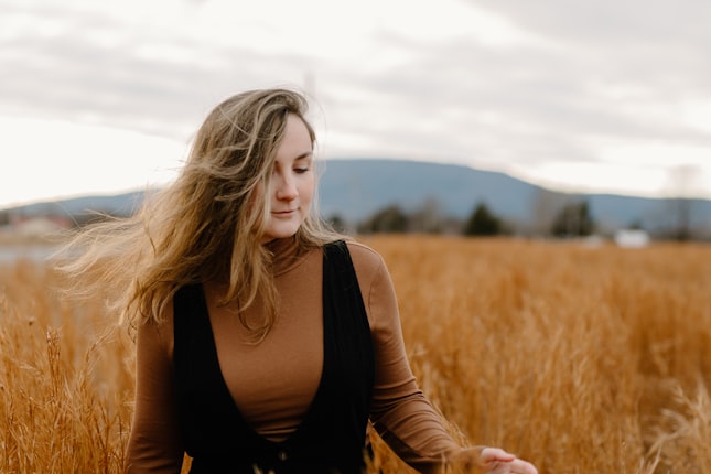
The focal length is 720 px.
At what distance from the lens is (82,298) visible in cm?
191

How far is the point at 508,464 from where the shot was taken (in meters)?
1.41

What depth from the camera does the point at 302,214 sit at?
1.76m

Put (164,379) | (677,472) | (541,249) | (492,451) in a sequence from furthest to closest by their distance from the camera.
1. (541,249)
2. (677,472)
3. (164,379)
4. (492,451)

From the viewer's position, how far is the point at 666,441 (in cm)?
326

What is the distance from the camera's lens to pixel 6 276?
26.4ft

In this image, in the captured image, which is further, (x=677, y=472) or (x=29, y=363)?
(x=677, y=472)

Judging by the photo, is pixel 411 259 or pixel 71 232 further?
pixel 411 259

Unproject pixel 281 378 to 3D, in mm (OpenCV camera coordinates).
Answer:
(-168, 321, 1618)

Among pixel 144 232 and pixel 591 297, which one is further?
pixel 591 297

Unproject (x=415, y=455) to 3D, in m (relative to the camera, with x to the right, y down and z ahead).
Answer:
(0.14, 0.52, 1.70)

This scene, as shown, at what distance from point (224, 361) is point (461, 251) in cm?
1065

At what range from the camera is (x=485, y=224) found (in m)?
51.7

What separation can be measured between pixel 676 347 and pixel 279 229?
11.0 ft

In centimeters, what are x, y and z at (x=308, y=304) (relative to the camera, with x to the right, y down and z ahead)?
(-11, 16, 172)

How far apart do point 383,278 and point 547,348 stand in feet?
4.43

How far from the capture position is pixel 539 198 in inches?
3022

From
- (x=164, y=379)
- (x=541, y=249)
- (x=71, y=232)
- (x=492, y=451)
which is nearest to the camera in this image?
(x=492, y=451)

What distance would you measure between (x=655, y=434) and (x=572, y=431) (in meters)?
1.29

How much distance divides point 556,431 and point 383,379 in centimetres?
103

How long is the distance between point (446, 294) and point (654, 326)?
1682 mm

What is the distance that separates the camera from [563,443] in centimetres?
250

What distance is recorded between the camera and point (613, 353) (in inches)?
137
